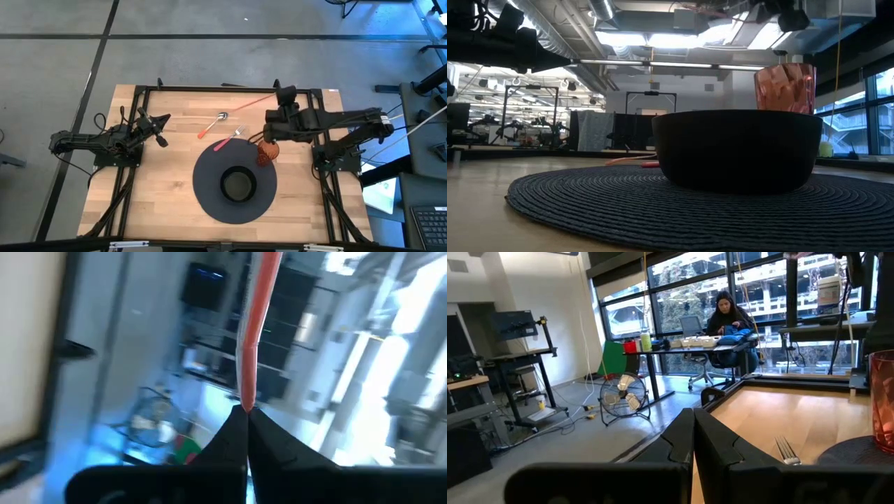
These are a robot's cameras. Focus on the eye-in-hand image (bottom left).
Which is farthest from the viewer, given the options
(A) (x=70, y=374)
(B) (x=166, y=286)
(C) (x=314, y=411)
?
(C) (x=314, y=411)

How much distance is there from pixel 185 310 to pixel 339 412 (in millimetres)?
2536

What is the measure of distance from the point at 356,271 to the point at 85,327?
307.6cm

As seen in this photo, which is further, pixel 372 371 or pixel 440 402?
pixel 372 371

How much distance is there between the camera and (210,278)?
2615 millimetres

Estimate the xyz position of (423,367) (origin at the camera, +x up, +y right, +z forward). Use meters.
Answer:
(0.092, 2.183, 2.421)

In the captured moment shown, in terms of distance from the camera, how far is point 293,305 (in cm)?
294.8

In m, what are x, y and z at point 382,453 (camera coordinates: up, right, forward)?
(-0.943, 1.968, 2.745)

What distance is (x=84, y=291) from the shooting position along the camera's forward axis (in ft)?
4.56

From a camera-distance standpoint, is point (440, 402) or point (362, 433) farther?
point (362, 433)

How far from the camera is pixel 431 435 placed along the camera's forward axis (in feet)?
7.78

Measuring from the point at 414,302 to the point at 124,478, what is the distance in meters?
3.36

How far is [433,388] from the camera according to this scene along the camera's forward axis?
236.4 centimetres

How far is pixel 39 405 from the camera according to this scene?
40.3cm

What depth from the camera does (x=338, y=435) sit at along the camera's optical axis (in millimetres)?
3162

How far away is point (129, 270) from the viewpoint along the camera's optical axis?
1.72 metres

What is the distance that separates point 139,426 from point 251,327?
2401mm

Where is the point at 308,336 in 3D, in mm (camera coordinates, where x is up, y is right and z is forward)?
(541, 1174, 3047)

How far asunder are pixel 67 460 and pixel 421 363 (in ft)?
11.51

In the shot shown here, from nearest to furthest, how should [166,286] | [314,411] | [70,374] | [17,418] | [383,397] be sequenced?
[17,418] → [70,374] → [166,286] → [383,397] → [314,411]

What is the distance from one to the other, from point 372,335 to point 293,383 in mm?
1152

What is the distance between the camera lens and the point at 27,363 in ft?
1.18

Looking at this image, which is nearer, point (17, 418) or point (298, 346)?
point (17, 418)
